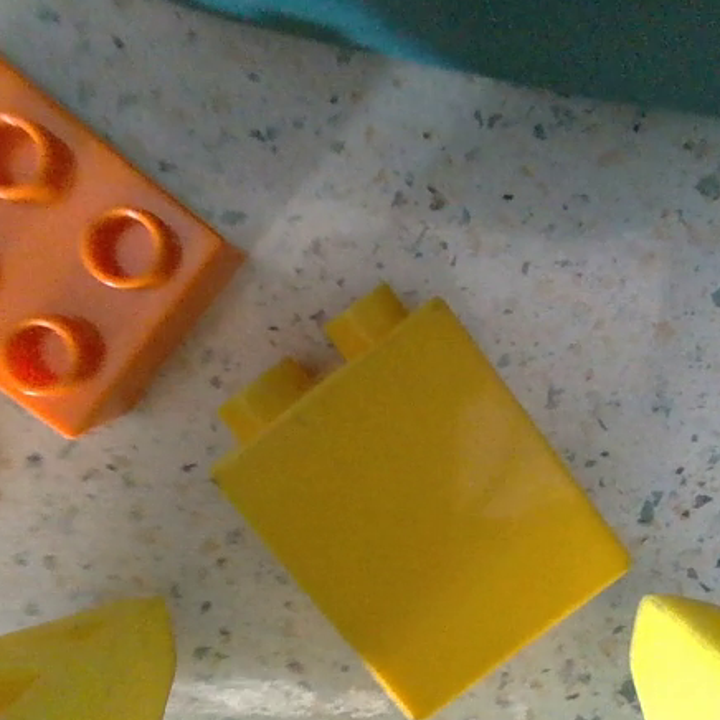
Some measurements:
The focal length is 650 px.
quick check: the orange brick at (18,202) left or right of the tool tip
Left
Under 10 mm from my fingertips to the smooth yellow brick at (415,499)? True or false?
False
